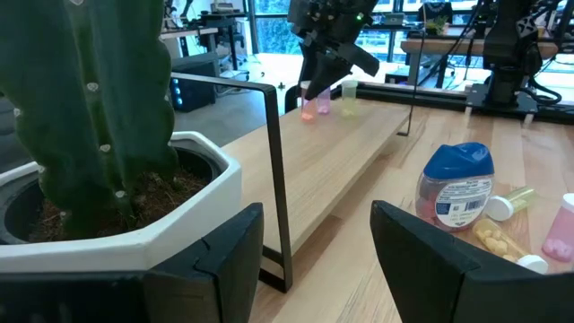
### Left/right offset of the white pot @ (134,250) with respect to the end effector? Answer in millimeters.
73 mm to the left.

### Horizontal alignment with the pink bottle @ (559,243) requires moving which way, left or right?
Right.

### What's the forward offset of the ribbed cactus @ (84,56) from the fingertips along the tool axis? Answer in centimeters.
2.1 cm.

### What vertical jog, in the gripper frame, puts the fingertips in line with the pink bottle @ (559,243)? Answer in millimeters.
109 mm down.

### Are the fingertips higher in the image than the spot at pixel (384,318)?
Yes.

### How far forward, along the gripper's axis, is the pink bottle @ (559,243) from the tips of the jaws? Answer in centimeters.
13.7 cm.

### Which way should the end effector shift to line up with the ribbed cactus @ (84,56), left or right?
Left.

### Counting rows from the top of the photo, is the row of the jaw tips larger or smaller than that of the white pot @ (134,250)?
Smaller.

